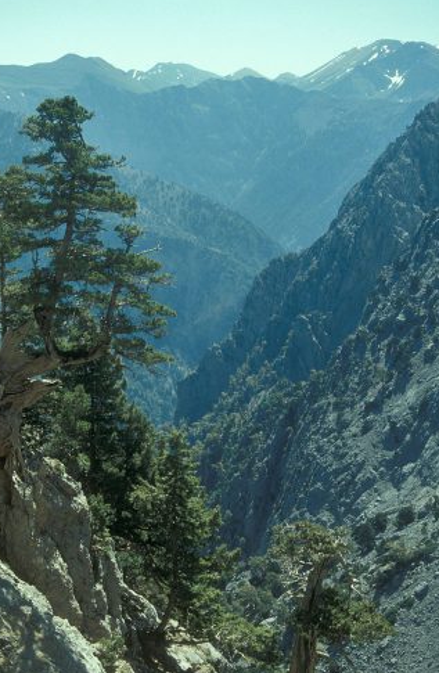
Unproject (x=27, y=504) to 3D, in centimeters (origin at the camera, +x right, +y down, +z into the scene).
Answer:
(-443, 387, 1815)

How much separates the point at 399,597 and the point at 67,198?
55979 millimetres

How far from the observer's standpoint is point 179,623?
27999mm

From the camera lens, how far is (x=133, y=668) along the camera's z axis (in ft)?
73.1

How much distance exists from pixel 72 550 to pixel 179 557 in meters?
6.86

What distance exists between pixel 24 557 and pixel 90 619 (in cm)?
359

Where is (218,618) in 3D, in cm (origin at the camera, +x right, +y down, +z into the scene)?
(-5, 960, 2687)

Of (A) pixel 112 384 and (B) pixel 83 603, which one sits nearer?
(B) pixel 83 603

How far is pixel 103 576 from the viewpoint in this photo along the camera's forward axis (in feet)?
73.5

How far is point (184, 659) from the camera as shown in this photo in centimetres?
2706

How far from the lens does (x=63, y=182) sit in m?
23.3

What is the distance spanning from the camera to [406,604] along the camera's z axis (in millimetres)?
65701

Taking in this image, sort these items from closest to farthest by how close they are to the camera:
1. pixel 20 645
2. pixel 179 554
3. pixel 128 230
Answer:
pixel 20 645 → pixel 128 230 → pixel 179 554

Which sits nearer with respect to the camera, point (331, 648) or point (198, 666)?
point (198, 666)

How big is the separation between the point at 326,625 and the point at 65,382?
15019 millimetres

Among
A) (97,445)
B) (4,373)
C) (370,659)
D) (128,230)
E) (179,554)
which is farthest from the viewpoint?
(370,659)

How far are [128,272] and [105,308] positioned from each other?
1227 mm

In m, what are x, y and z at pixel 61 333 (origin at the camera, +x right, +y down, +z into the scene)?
(-5.25, -0.11, 26.49)

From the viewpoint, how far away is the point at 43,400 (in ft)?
79.7

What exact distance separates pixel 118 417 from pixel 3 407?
631 inches

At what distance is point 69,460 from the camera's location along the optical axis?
1057 inches

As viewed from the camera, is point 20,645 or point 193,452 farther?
point 193,452

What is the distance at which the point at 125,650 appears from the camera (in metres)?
21.7
